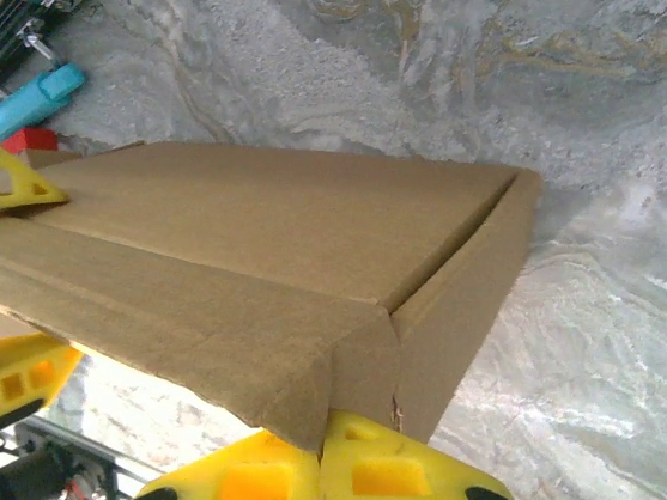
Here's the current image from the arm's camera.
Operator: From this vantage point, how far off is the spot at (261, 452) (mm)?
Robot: It's roughly 73mm from the lens.
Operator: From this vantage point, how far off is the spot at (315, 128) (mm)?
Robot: It's roughly 300mm from the lens.
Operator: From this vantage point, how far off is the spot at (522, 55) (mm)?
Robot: It's roughly 234mm from the lens.
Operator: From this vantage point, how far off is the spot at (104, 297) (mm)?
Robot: It's roughly 113mm from the lens.
